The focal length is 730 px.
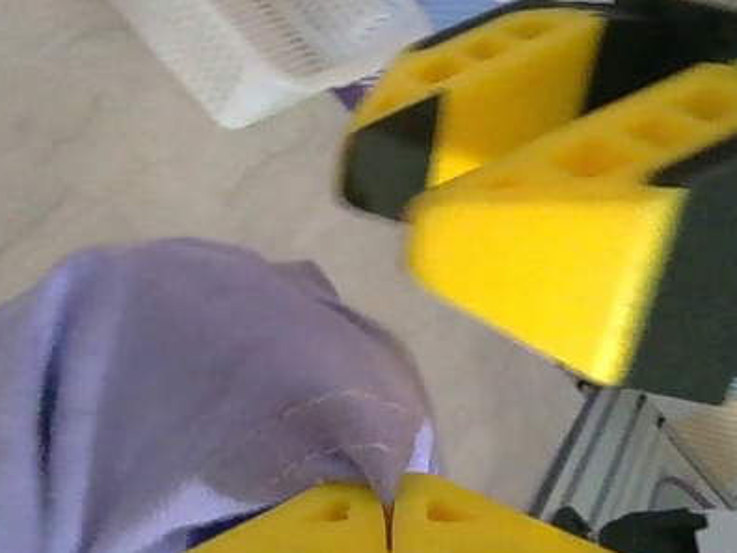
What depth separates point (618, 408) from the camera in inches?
28.93

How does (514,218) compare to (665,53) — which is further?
(665,53)

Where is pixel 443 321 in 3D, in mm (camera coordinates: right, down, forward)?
(67, 39, 650)

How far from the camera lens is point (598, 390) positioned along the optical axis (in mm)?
734

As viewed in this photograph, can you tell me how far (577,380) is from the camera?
0.730 metres

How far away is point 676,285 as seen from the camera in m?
0.105

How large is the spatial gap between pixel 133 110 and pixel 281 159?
0.132m

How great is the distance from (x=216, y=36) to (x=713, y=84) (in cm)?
46.7

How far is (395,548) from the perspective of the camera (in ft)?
0.240

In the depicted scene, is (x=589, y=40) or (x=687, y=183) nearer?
(x=687, y=183)

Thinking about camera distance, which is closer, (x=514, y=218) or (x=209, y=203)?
(x=514, y=218)

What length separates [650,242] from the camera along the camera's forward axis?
0.098m

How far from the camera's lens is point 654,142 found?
0.361ft

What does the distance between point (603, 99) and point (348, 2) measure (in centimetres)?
62.0

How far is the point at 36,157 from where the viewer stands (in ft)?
1.616

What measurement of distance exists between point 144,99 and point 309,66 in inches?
7.97

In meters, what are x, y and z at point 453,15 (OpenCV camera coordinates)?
(0.084, -0.258, 0.710)
